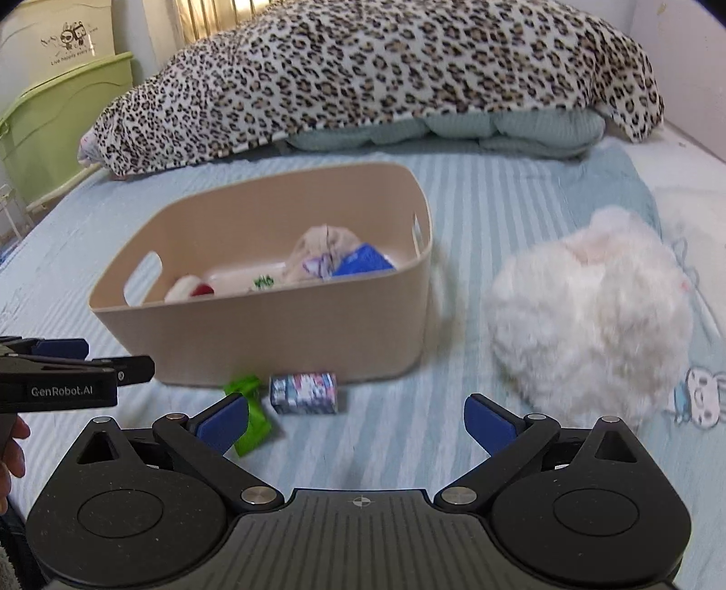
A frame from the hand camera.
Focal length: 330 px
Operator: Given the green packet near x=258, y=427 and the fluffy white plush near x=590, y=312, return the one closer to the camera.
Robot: the fluffy white plush
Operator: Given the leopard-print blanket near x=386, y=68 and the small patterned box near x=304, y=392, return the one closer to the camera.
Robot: the small patterned box
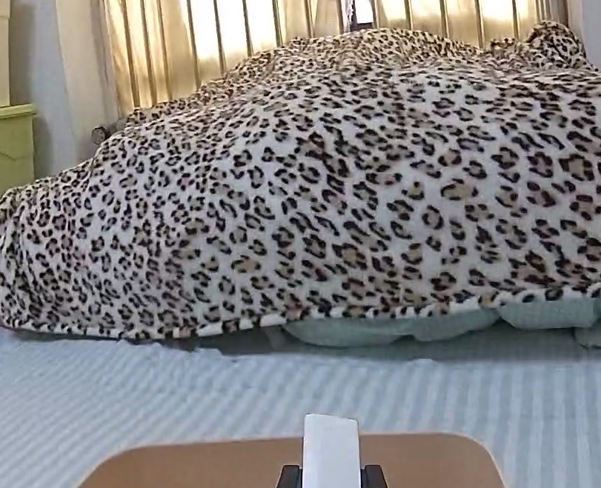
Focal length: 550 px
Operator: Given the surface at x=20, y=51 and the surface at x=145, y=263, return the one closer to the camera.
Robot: the surface at x=145, y=263
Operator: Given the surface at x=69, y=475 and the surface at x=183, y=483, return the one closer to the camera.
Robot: the surface at x=183, y=483
